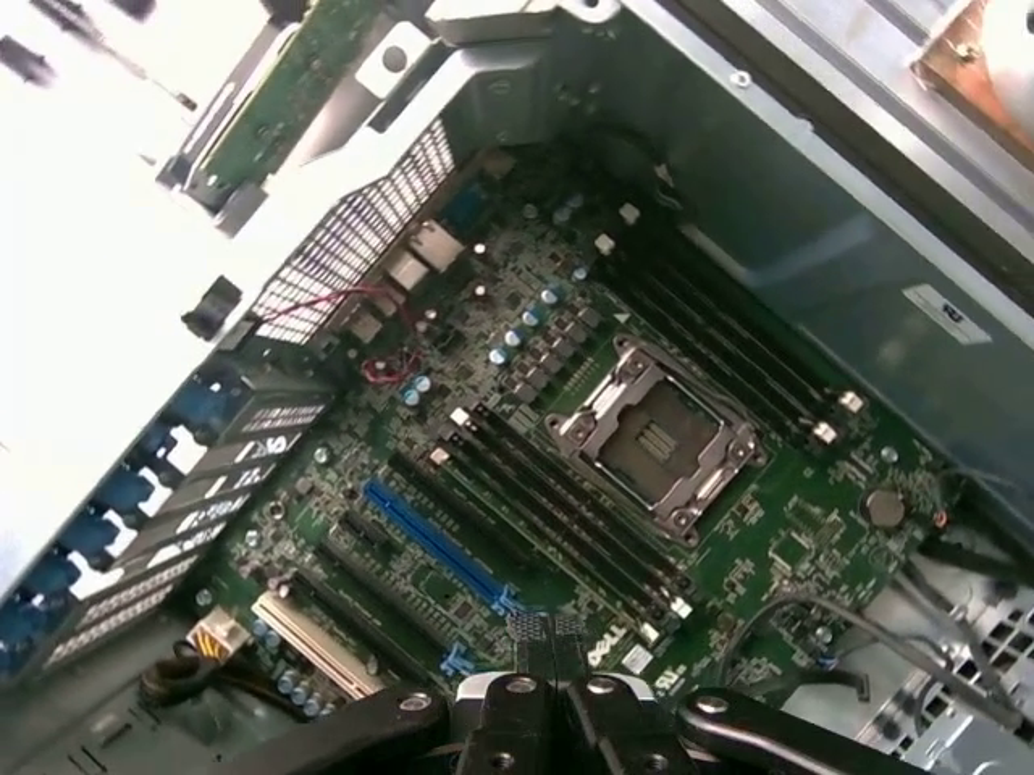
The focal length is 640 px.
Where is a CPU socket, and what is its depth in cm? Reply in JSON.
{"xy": [655, 428], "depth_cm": 33.7}
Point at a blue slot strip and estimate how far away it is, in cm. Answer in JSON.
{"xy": [378, 493], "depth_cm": 33.1}
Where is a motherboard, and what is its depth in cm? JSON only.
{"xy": [575, 428], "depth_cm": 33.1}
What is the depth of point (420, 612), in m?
0.341
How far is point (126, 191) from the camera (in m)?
0.358
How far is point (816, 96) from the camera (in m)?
0.187
